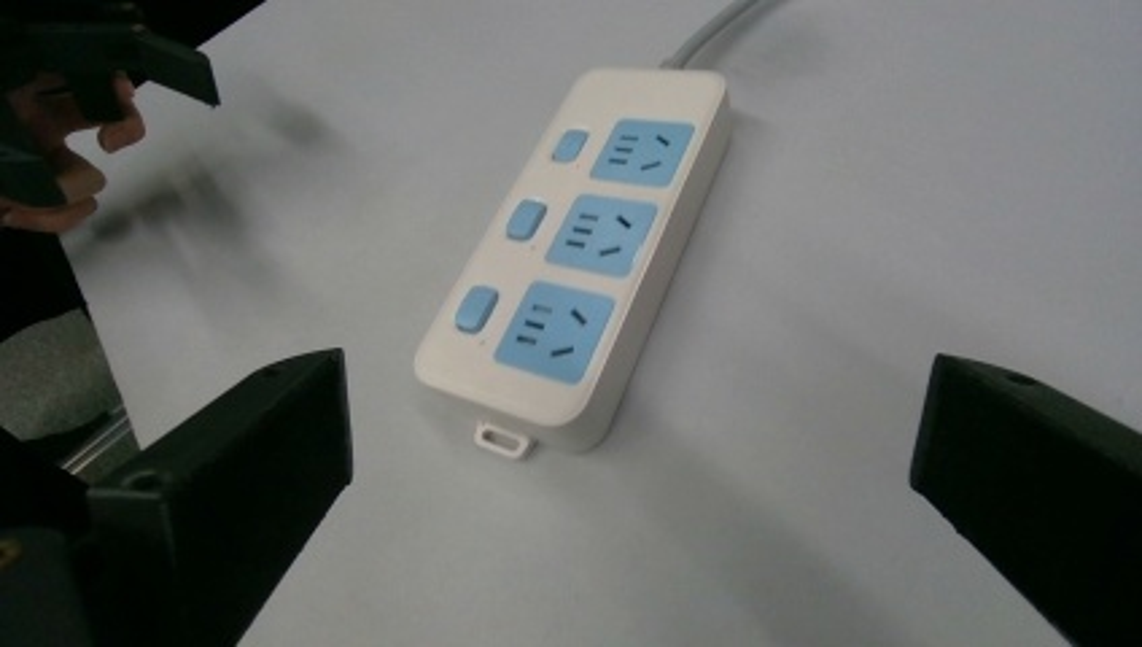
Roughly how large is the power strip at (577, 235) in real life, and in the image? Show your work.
Actual span: about 17.2 cm
Endpoints: (488, 448), (647, 71)
Span in the image = sqrt((647 - 488)^2 + (448 - 71)^2) = 409 px
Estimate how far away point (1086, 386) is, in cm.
16.9
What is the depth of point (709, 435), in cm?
19.6
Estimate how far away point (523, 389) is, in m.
0.19
